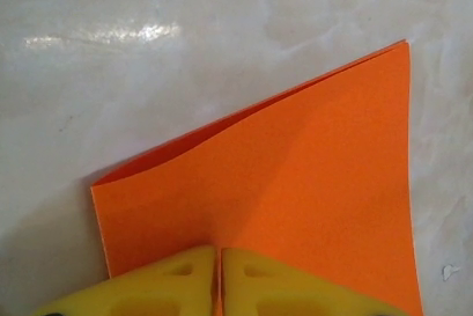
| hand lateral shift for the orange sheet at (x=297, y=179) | Right 0.7 inches |
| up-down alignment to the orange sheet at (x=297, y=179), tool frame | Up 0.3 inches |
